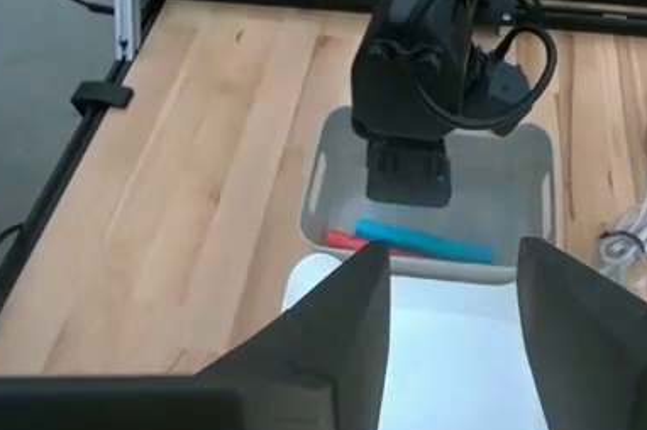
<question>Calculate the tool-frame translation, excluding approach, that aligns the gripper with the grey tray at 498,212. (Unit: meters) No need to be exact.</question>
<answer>right: 0.07, down: 0.16</answer>
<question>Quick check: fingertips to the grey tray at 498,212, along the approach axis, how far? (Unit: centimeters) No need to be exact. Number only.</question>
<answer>36</answer>
